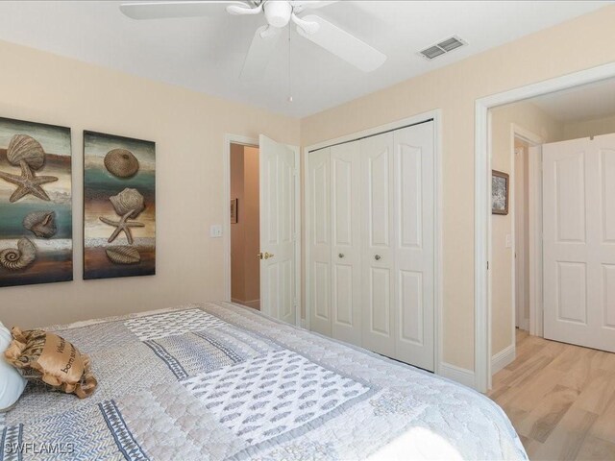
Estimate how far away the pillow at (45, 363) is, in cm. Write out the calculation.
Endpoints: (7, 347), (97, 385)
True span ≈ 30.4 cm
Span in pixels = sqrt((97 - 7)^2 + (385 - 347)^2) = 98 px
Focal length ≈ 330 px
Distance from the camera = focal length * true span / span in pixels = 330 * 30.4 / 98 = 102.4 cm
